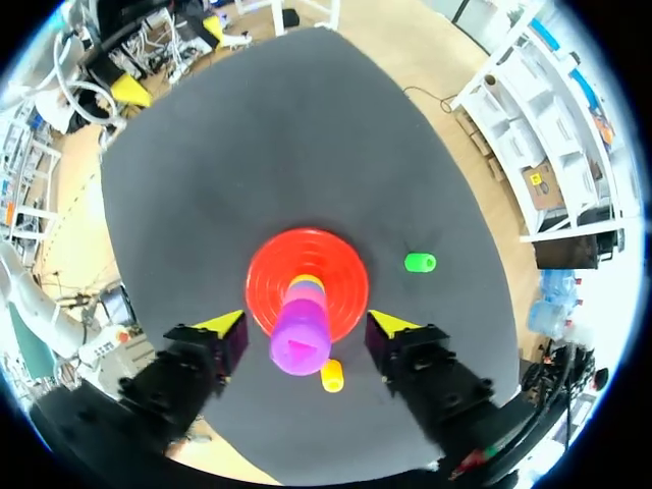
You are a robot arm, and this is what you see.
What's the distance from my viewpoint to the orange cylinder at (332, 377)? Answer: It's roughly 246 mm from the lens.
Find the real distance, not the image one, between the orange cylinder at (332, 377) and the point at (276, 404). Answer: Straight line: 141 mm.
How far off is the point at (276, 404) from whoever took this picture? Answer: Depth: 286 mm.
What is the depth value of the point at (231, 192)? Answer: The depth is 312 mm.
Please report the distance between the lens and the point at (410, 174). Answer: 316 mm, roughly.
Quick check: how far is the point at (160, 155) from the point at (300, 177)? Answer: About 285 mm apart.
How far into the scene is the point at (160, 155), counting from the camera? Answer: Roughly 317 mm.
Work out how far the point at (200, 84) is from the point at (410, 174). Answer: Roughly 463 mm in a straight line.
